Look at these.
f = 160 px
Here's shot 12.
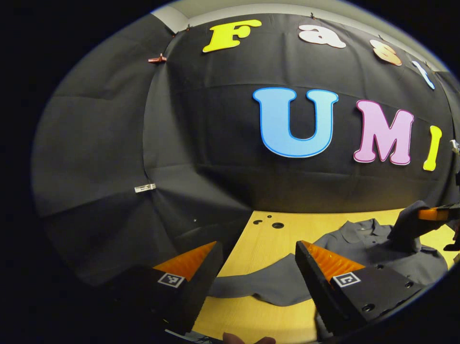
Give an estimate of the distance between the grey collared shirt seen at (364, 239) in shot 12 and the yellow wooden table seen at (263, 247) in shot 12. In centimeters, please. 40.7 cm
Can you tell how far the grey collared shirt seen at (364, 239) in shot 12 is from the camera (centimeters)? 36.1 cm
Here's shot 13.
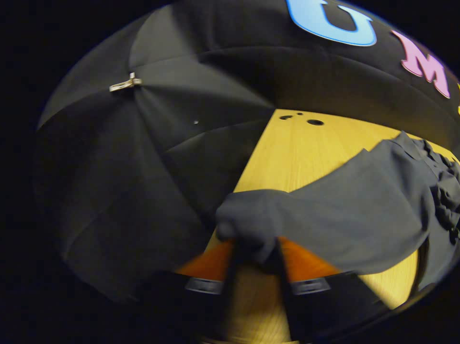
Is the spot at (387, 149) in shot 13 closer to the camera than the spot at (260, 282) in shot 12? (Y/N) Y
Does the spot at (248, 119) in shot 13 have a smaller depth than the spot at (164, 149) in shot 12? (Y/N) Y
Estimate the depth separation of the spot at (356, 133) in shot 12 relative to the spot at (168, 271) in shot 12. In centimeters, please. 35.8 cm
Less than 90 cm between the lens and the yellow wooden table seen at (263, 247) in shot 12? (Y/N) Y
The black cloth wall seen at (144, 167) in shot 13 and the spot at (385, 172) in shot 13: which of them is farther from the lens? The black cloth wall seen at (144, 167) in shot 13
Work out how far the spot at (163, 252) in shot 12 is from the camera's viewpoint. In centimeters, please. 55.9 cm
